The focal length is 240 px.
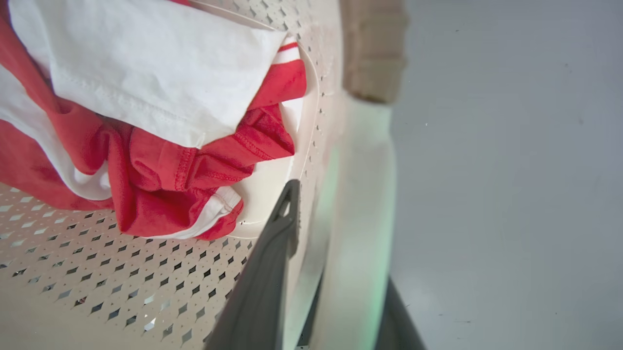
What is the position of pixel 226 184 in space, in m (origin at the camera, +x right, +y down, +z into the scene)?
(-0.070, 0.010, 0.203)

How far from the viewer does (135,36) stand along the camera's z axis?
0.14 m

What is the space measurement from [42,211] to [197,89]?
18.1 centimetres

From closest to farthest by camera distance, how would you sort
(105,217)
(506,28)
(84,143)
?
(84,143) → (105,217) → (506,28)

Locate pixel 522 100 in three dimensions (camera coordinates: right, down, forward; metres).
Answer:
(0.336, -0.115, 0.369)

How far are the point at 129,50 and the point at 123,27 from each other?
0.52 inches

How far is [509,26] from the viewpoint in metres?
0.34

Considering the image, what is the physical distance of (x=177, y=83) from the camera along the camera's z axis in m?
0.16

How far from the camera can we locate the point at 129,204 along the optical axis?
0.569 ft

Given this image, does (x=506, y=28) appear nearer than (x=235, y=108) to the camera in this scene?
No

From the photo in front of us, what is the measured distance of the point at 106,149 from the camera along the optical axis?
0.554 feet

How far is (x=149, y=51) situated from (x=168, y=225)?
0.12 metres

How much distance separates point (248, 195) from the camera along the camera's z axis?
0.771 ft

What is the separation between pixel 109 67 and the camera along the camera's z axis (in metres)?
0.14

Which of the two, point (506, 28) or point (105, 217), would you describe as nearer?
point (105, 217)

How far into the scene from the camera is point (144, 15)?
0.471 feet

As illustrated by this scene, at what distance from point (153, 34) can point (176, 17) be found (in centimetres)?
1.8

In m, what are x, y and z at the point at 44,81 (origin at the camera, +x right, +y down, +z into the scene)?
(-0.159, -0.055, 0.135)

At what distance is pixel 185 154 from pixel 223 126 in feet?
0.11

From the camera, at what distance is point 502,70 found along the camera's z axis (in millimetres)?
358

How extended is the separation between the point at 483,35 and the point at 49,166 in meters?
0.53

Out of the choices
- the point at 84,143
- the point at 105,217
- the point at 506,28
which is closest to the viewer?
the point at 84,143
